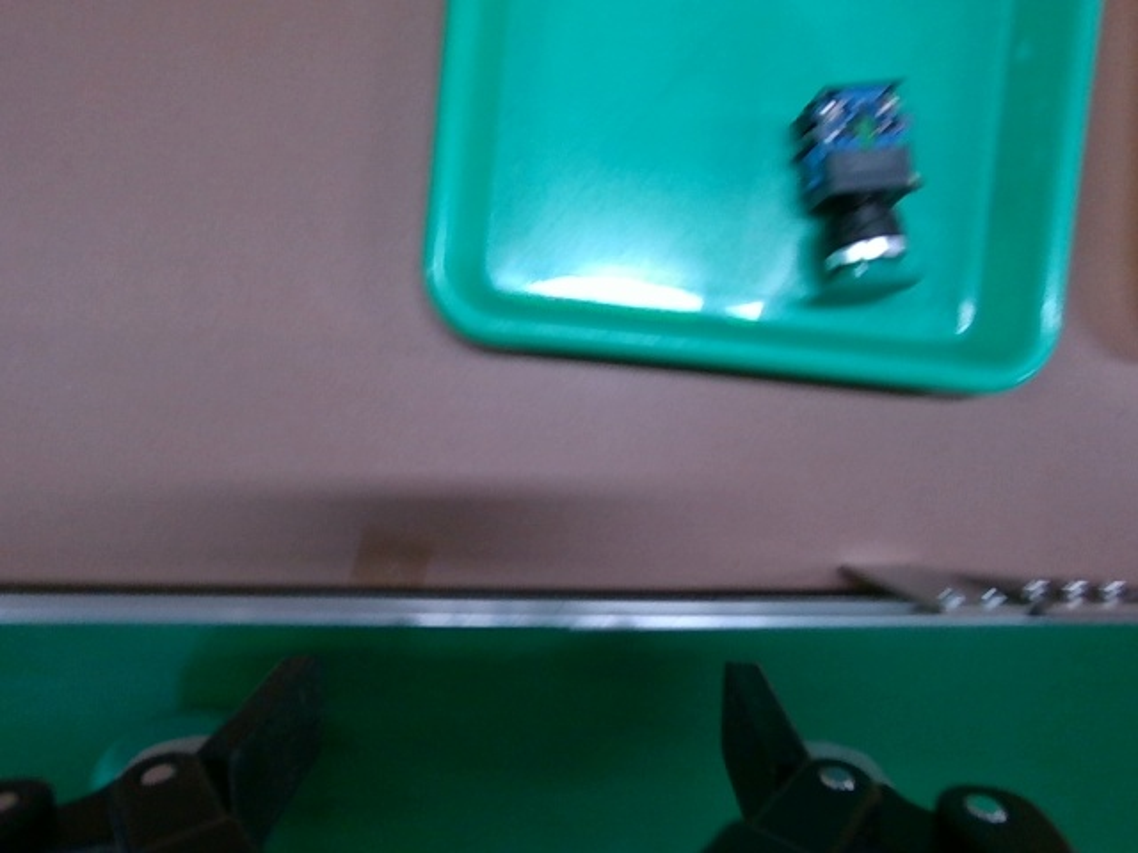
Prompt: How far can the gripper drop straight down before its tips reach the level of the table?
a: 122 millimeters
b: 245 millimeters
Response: a: 122 millimeters

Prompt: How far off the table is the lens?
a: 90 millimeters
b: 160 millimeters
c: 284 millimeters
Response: c: 284 millimeters

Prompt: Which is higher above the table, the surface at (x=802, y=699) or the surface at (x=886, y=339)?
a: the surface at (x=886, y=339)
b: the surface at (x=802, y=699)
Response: b: the surface at (x=802, y=699)

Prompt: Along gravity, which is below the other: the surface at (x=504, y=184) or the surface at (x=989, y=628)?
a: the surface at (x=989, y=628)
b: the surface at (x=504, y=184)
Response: b: the surface at (x=504, y=184)

